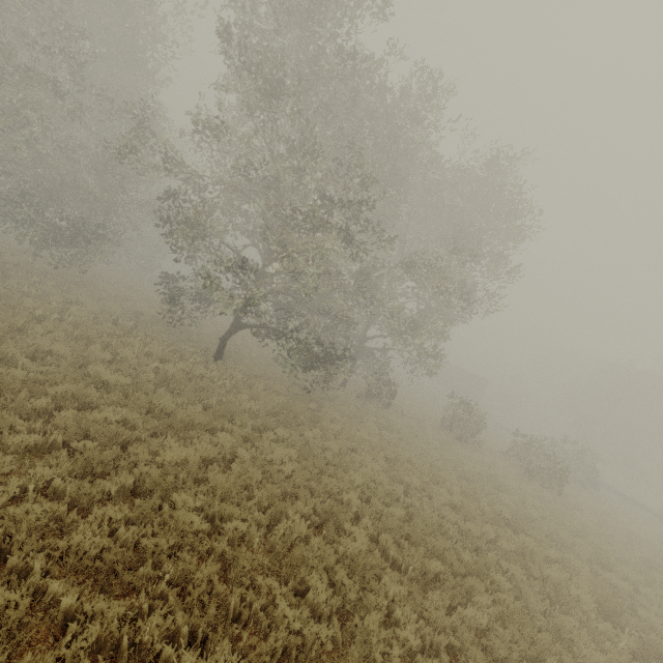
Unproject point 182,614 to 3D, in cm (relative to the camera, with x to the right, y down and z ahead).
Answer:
(-190, 363, 425)

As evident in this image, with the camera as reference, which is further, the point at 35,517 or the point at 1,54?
the point at 1,54

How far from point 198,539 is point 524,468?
850 inches

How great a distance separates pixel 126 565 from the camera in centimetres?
475

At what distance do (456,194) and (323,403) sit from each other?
14.4 meters

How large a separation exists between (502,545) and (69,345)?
15261 mm

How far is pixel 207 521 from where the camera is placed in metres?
6.48

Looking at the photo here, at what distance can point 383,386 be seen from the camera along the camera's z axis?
2259 cm

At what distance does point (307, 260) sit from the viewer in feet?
42.2

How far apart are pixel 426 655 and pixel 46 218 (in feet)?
76.2

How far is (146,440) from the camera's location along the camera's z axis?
8.04 m

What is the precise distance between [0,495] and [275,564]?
4521mm

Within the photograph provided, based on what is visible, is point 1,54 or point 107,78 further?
point 107,78

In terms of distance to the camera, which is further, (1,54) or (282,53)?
(1,54)

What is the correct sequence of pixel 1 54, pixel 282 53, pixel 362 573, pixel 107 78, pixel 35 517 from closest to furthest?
pixel 35 517, pixel 362 573, pixel 282 53, pixel 1 54, pixel 107 78

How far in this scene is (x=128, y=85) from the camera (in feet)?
67.2

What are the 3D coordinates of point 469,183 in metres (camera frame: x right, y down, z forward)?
(7.99, -8.52, 19.14)

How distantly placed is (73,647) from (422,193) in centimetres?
2192

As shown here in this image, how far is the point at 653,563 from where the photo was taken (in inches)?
559

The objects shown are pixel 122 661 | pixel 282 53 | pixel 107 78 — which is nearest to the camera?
pixel 122 661

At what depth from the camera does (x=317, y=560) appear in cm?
632

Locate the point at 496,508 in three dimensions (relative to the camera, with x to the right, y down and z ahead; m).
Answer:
(6.32, 6.76, 12.69)

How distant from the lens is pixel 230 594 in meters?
4.92
